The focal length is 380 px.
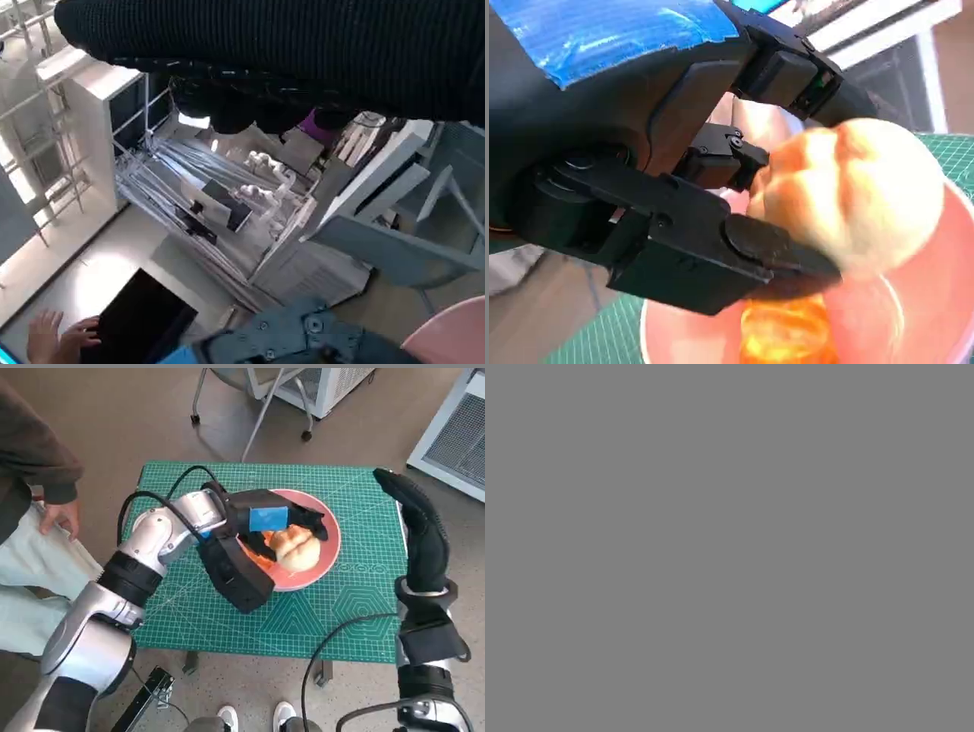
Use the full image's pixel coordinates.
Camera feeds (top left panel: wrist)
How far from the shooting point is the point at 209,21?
0.072m

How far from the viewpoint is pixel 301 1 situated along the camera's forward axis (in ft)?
0.217

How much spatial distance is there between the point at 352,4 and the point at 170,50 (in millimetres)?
37

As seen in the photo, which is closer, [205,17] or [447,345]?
[205,17]

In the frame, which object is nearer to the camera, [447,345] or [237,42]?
[237,42]

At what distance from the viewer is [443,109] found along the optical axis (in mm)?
67

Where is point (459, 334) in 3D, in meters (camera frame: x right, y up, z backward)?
(0.162, -0.114, -0.289)

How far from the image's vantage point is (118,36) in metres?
0.079

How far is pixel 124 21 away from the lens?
76mm

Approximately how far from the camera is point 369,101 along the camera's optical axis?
0.234ft

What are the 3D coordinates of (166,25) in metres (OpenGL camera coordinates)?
(-0.015, 0.032, -0.075)

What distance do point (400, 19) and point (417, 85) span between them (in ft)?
0.038

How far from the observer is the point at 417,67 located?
63 mm

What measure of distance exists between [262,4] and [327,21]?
0.012 metres

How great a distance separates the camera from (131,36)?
7.8 cm

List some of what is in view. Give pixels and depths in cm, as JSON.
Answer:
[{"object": "glove", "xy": [327, 28], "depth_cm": 6.6}]

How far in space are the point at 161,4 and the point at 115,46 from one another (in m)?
0.015
